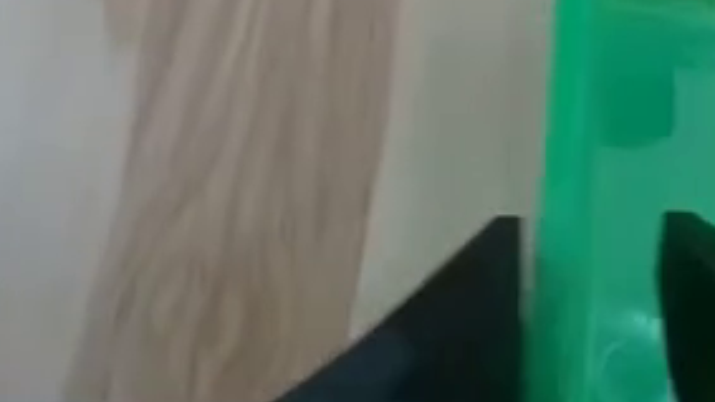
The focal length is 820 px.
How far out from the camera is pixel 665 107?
152mm

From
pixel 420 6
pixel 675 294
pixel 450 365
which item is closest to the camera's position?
pixel 450 365

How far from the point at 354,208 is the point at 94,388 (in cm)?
5.2

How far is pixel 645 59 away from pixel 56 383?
4.76 inches

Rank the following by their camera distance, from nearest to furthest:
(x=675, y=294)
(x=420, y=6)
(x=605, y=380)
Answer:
(x=675, y=294)
(x=605, y=380)
(x=420, y=6)

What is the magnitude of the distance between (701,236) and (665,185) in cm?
6.0

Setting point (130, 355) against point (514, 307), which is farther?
point (130, 355)

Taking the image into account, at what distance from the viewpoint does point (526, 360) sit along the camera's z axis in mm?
92

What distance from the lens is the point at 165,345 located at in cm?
15.3

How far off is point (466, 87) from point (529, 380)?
0.257 feet

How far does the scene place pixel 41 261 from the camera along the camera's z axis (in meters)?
0.158

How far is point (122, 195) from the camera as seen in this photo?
0.159m

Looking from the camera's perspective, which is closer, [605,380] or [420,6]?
[605,380]

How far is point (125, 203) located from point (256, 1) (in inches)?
1.80

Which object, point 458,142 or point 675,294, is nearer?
point 675,294

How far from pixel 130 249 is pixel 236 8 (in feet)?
0.163

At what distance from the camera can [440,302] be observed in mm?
79

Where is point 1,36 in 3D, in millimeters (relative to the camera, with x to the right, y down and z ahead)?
(-67, -32, 169)

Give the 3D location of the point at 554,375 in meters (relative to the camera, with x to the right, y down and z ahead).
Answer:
(0.022, 0.020, 0.092)

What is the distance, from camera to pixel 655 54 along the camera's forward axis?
0.507ft

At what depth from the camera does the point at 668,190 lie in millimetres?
149

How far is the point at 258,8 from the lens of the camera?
166mm

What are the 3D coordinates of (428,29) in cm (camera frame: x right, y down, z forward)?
(1.4, -3.4, 16.2)
